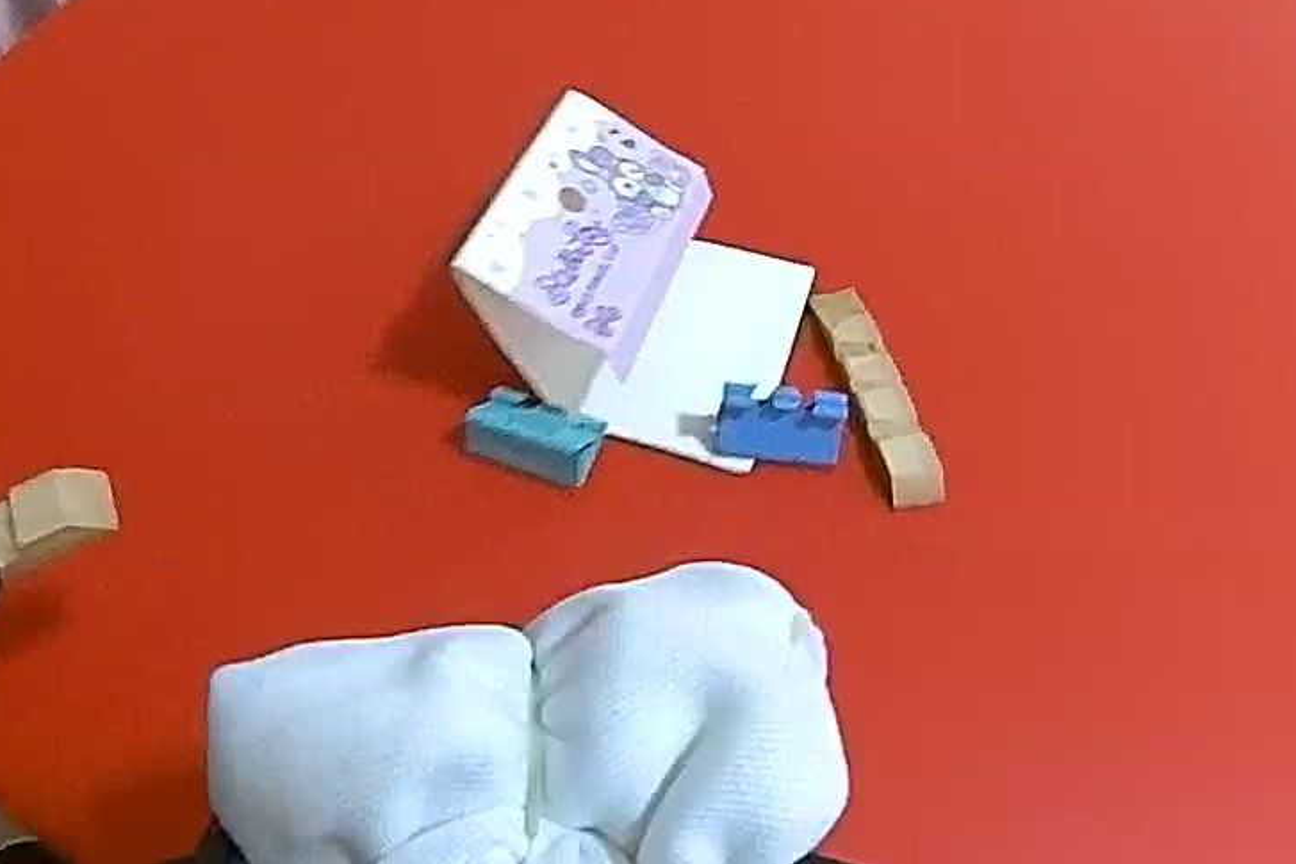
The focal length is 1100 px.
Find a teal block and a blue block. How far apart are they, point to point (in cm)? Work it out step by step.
Teal block: at (535, 435), depth ≈ 21.7 cm
Blue block: at (781, 423), depth ≈ 21.3 cm
Difference across the image ≈ 4.9 cm
Depth difference = 21.7 − 21.3 = 0.4 cm
Total distance = √(difference across the image² + depth difference²) = √(4.9² + 0.4²) = 4.9 cm
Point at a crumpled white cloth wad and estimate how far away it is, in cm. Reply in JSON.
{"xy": [521, 777], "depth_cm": 10.1}
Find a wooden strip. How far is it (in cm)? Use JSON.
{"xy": [876, 398], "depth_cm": 22.2}
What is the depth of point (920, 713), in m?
0.187
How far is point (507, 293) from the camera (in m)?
0.206
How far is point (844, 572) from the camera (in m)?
0.205
